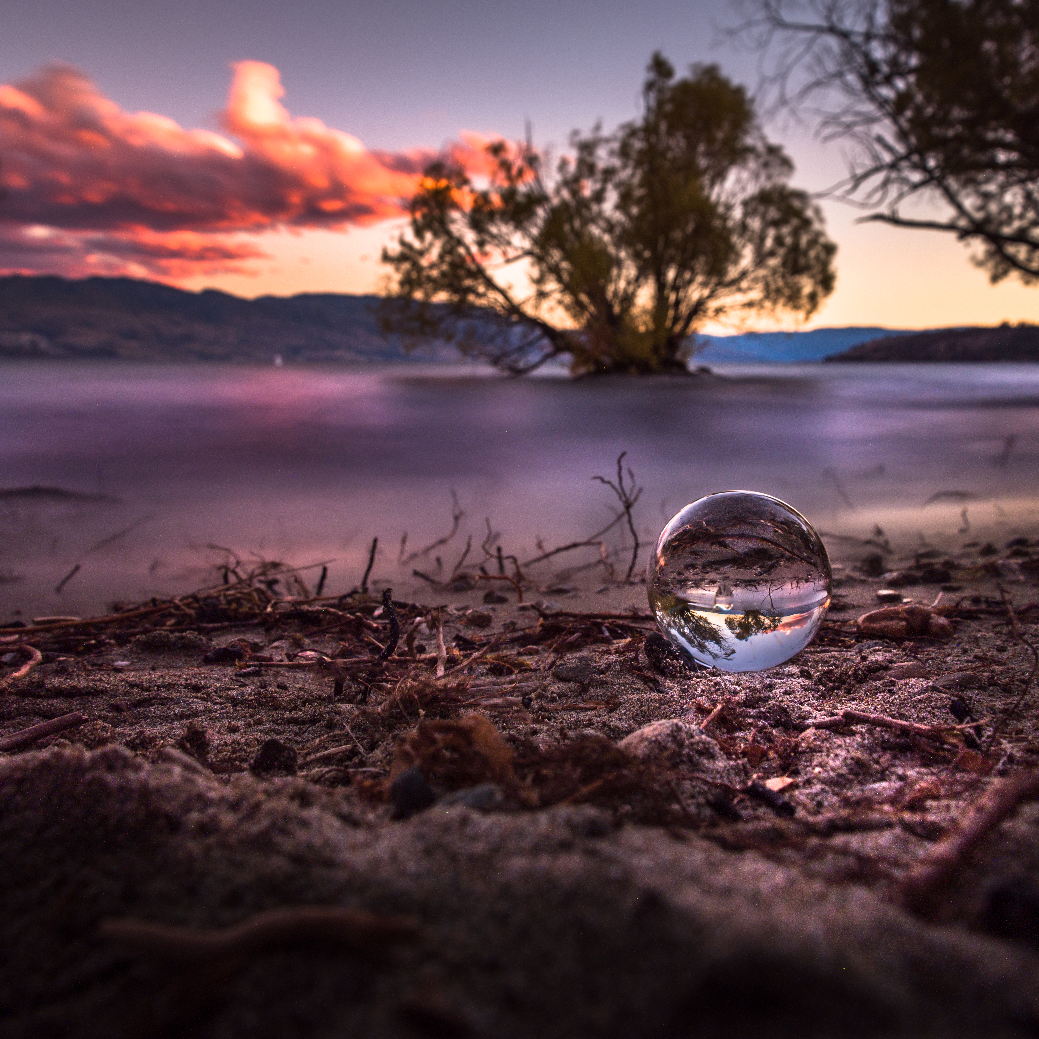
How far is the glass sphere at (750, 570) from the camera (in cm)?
28.6
